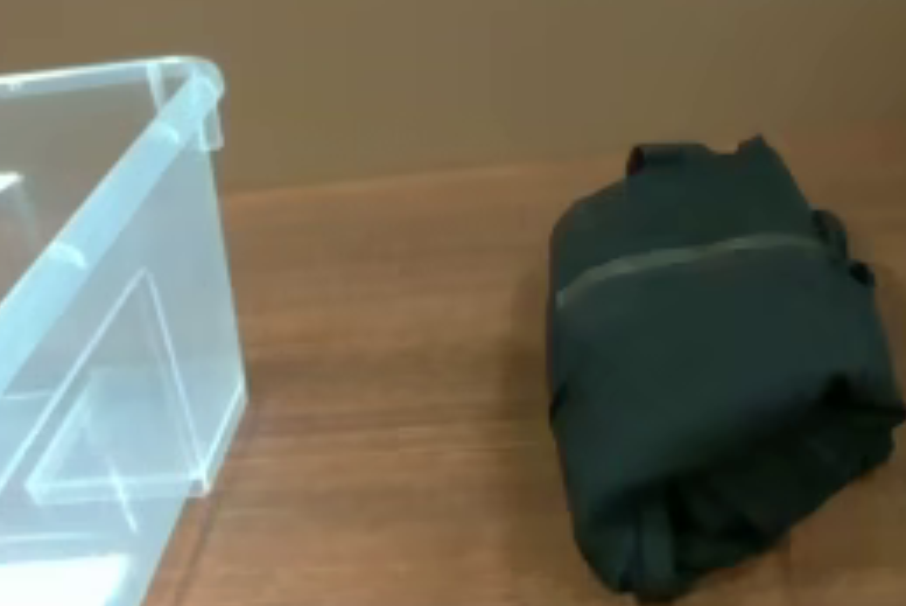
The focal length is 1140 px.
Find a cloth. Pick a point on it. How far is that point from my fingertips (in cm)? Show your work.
Where the fingertips would meet: pixel (498, 602), depth ≈ 9.5 cm
Cloth: pixel (725, 397), depth ≈ 31.9 cm
Ahead = object depth - fingertip depth = 31.9 - 9.5 = 22.4 cm
Right of the fingertips ≈ 6.3 cm
Down from the fingertips ≈ 2.5 cm
Distance = √(ahead² + right² + down²) = √(22.4² + 6.3² + 2.5²) = 23.4 cm
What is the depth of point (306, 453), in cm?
42.1
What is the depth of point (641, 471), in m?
0.314
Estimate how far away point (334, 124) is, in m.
0.633
